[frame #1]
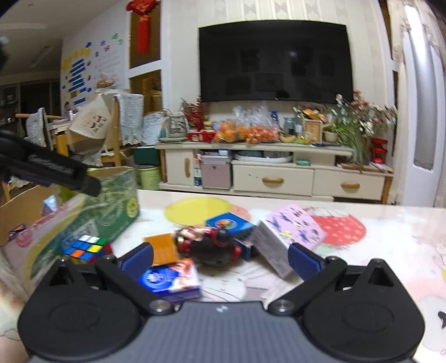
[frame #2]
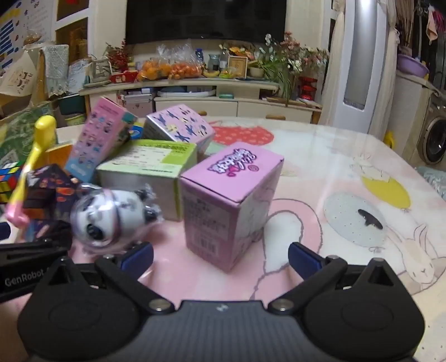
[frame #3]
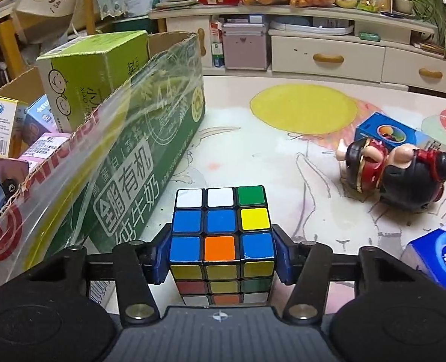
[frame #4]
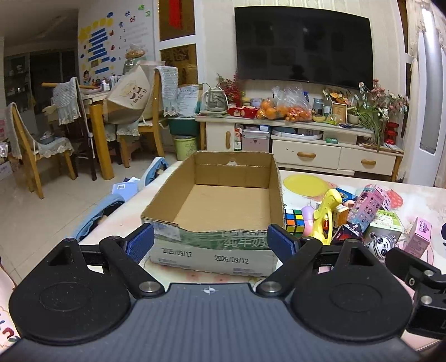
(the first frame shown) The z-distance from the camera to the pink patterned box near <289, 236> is nine inches.
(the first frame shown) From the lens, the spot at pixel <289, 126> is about fifty-six inches away.
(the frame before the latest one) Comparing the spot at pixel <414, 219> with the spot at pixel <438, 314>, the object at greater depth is the spot at pixel <414, 219>.
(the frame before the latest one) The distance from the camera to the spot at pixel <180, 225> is five inches.
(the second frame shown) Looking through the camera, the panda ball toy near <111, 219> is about five inches away.
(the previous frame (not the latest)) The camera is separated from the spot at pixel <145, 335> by two inches.
